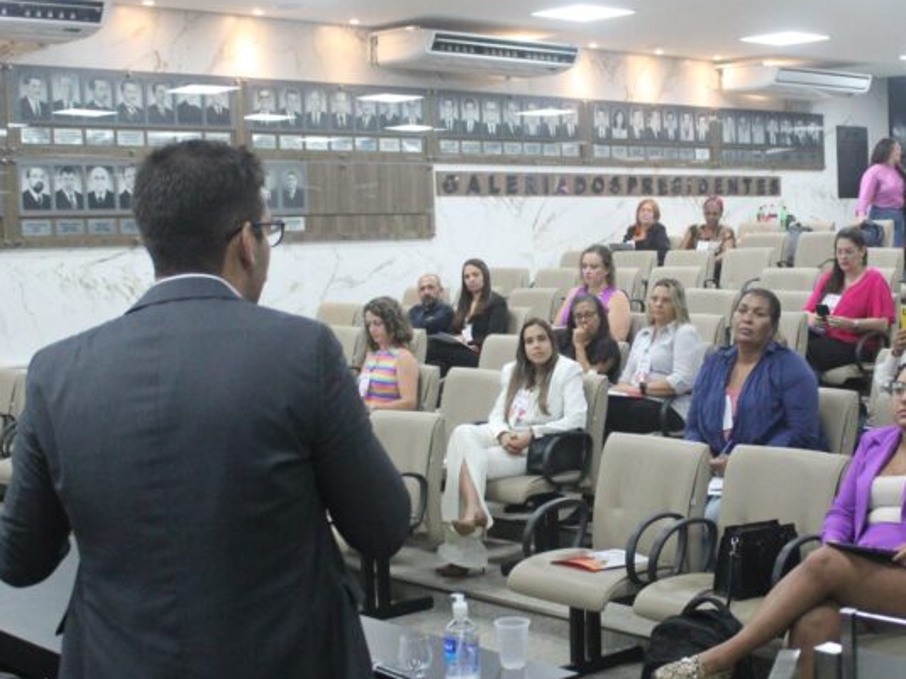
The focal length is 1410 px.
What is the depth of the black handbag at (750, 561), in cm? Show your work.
Endpoints: (720, 535), (797, 535)
Real size ≈ 23.9 cm
Size in pixels = 797 - 720 = 77 px
Distance from the camera = focal length * real size / size in pixels = 1410 * 23.9 / 77 = 437.6 cm
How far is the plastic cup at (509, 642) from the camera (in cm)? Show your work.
Endpoints: (511, 615), (511, 670)
Real size ≈ 11.4 cm
Size in pixels = 670 - 615 = 55 px
Distance from the camera = focal length * real size / size in pixels = 1410 * 11.4 / 55 = 292.3 cm
